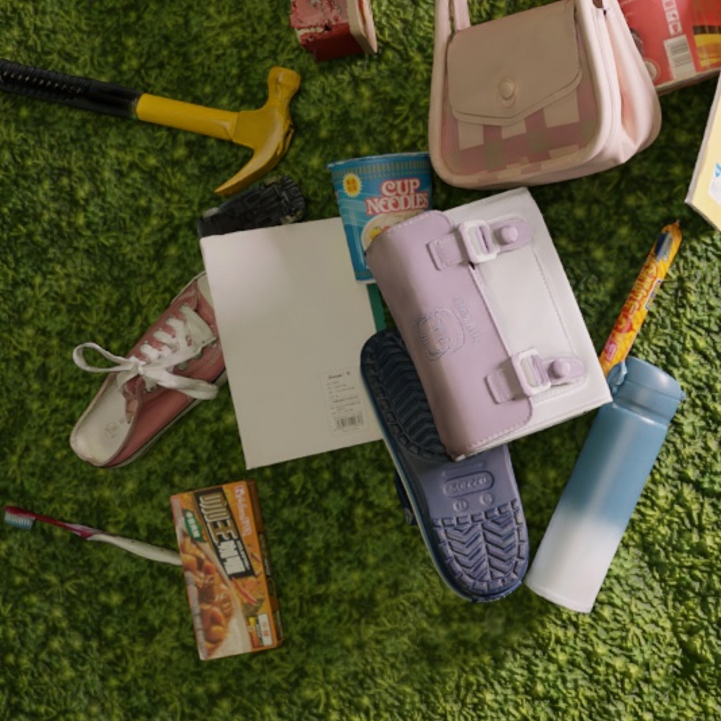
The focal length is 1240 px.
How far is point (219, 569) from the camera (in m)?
1.12
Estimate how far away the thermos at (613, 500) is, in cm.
107.4
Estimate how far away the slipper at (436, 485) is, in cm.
108.1
